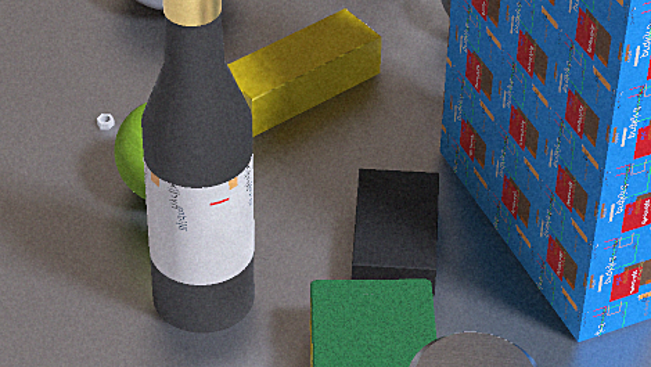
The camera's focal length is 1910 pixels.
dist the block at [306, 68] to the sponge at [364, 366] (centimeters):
26.0
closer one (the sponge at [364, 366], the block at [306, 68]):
sponge
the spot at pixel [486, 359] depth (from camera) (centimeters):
92.8
